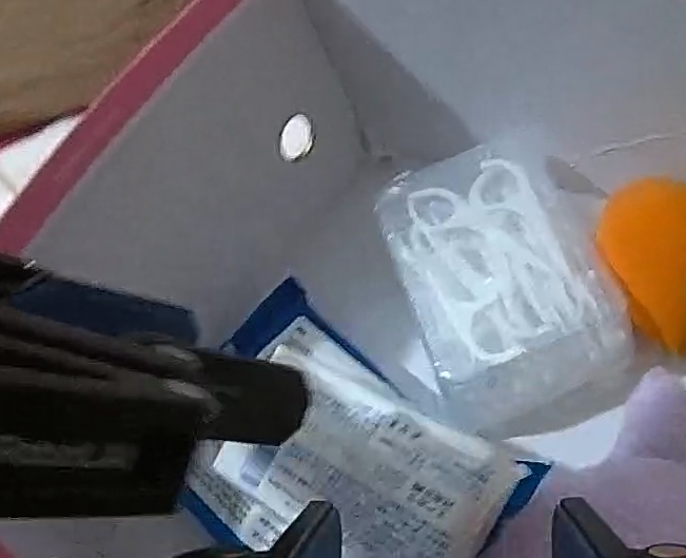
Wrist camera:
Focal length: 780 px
In this image, the depth of point [318, 458] is roughly 8.5 inches.
In this image, the depth of point [188, 266] is roughly 10.6 inches.
In this image, the depth of point [592, 44] is roughly 8.5 inches.
In this image, the depth of point [348, 400] is roughly 9.0 inches.
